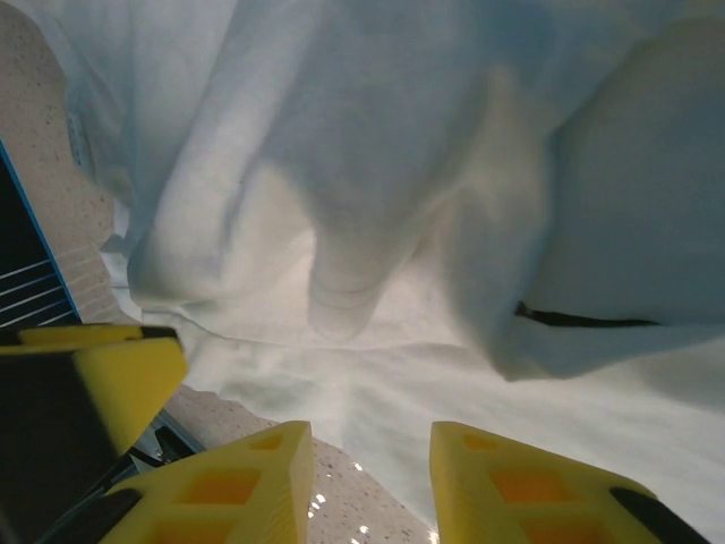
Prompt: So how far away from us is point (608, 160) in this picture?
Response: 8.3 cm

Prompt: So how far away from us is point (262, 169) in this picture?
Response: 11.3 cm

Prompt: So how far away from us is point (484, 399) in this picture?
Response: 12.9 cm

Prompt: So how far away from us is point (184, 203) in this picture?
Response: 14.3 cm

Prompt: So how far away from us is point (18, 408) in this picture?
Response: 12.2 cm

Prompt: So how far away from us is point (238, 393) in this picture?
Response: 23.7 cm

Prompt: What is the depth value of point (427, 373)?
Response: 13.7 cm

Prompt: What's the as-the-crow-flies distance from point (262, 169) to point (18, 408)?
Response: 9.5 cm

